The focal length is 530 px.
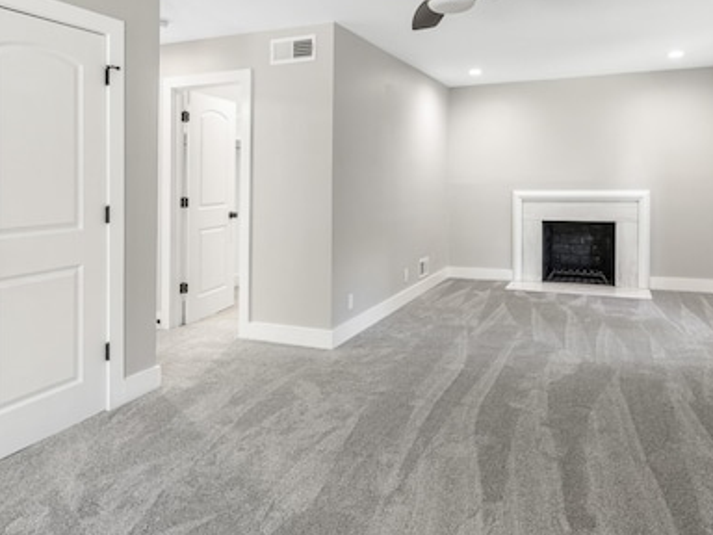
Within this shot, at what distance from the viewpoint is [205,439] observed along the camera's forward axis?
2858mm

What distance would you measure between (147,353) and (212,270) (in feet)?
6.54

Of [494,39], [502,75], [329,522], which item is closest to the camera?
[329,522]

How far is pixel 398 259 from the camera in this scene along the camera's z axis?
550cm

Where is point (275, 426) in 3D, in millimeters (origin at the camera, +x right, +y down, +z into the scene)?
(-409, 833, 2965)

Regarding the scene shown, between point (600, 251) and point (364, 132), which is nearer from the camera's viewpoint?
point (364, 132)

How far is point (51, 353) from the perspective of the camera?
9.72ft

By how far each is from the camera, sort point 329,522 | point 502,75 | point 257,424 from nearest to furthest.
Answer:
1. point 329,522
2. point 257,424
3. point 502,75

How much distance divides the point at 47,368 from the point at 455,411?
216 cm

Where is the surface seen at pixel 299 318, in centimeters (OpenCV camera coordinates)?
(-43, 40, 440)

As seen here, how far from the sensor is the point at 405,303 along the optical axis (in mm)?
5611

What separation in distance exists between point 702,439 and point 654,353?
1.37 metres

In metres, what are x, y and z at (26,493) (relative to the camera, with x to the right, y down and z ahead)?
(-1.36, 0.93, 2.47)

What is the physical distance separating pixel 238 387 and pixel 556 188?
15.2 ft

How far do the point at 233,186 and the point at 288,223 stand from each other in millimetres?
1467

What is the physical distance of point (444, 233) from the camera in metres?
6.93

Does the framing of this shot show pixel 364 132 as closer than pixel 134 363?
No

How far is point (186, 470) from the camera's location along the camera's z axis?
2556mm

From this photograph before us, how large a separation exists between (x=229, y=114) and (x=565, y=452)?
14.6ft

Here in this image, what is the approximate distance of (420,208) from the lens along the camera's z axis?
6036mm

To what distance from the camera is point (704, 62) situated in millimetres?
5156

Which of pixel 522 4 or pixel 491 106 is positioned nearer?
pixel 522 4

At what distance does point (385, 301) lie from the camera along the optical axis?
5172 mm
